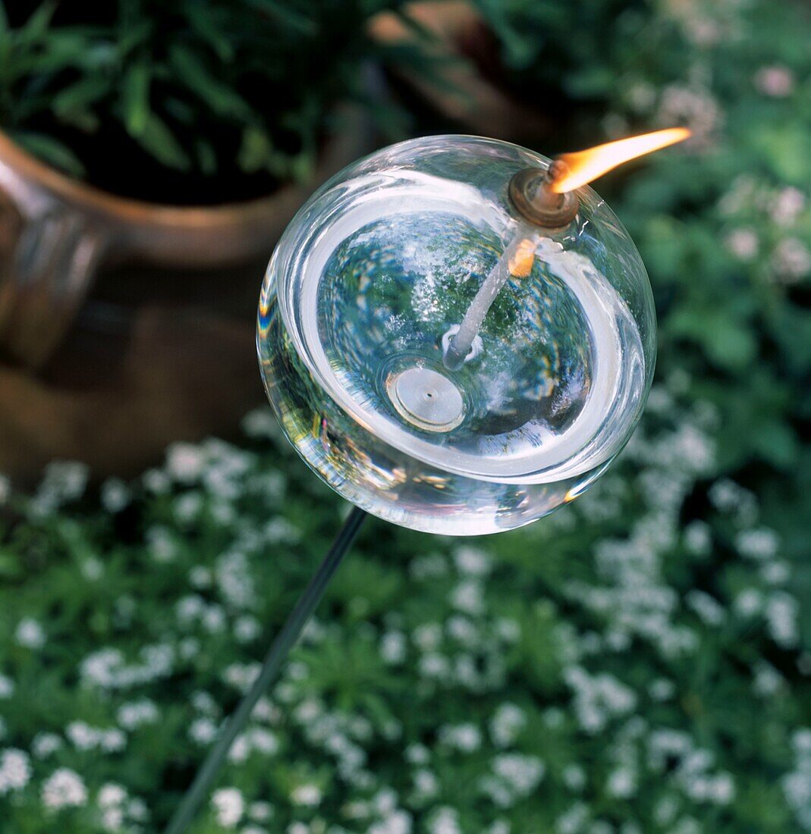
### Kindly provide the distance between the wick located at (517,249) and the metal burner fitting located at (543,197). [millimeters] A rough figure will do.
21

### Measure the straight-line distance from the spot at pixel (606,445) to the spot at pixel (438,385). [millimeters] A rough figure will do.
58

### What distance is the glass oil lamp from the camera at in millimeters? A rough figure will do.
484

